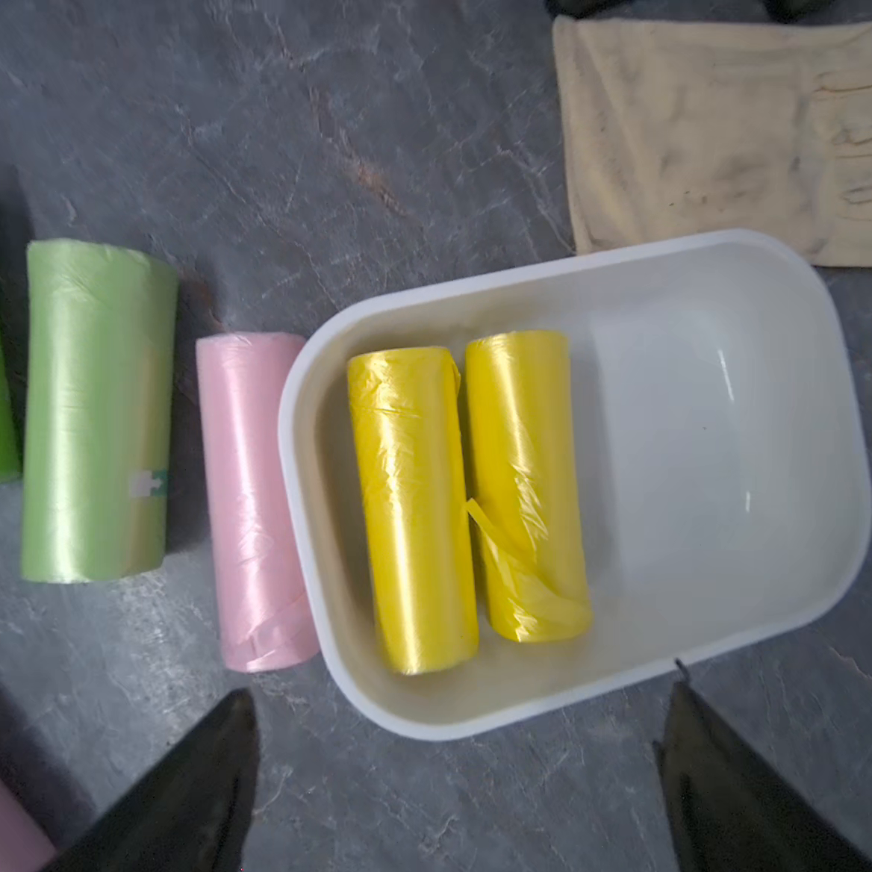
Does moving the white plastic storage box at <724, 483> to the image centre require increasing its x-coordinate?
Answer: No.
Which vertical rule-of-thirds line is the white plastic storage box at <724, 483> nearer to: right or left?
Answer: Right.
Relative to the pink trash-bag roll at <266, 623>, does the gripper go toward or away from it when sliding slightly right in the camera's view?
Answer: Away from.
